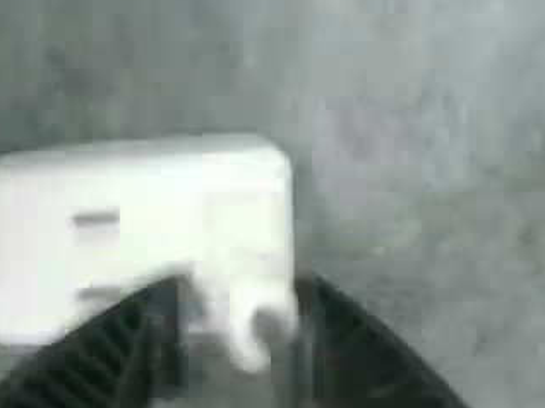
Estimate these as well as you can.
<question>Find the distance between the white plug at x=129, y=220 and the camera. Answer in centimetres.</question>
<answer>12.5</answer>
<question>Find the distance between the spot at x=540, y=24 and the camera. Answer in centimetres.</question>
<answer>15.5</answer>
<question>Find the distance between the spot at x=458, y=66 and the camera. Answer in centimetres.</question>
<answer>15.2</answer>
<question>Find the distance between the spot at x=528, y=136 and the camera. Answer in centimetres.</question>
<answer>15.8</answer>
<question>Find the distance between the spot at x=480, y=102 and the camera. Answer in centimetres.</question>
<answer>15.4</answer>
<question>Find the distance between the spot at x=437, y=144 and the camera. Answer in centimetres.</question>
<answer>15.4</answer>
